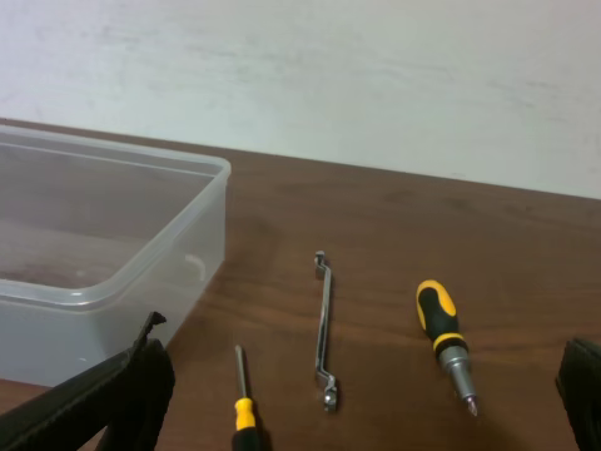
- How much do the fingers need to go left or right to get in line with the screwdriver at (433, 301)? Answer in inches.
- Right by 2.3 inches
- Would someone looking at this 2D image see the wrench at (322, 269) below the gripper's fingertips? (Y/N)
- N
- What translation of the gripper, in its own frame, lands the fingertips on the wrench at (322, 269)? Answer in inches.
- Left by 1.6 inches; down by 5.2 inches; forward by 10.5 inches
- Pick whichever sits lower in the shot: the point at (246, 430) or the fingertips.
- The point at (246, 430)
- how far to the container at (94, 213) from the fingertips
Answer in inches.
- 14.7 inches
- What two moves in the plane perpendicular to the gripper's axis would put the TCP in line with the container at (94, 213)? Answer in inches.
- Left by 9.8 inches; down by 2.9 inches
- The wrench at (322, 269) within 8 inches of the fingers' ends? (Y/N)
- N
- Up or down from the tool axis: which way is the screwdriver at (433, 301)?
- Down
